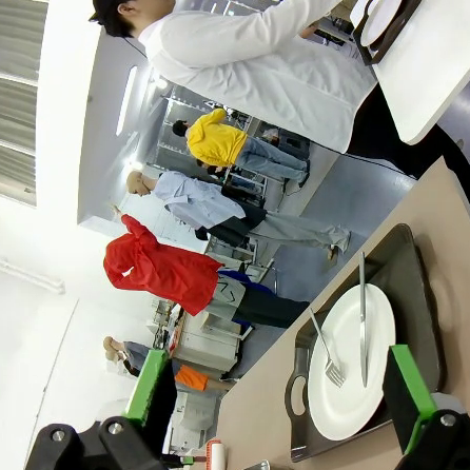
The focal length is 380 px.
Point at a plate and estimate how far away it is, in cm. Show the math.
Location: (343, 409)
Edge pixels: (332, 440), (367, 284)
Size in pixels = √((367 - 332)² + (440 - 284)²) = 160 px
True size ≈ 25.6 cm
Distance from the camera = focal length × true size / size in pixels = 380 × 25.6 / 160 = 60.8 cm
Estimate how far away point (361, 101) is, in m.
0.989
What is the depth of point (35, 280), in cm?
442.6
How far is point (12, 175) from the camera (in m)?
4.322
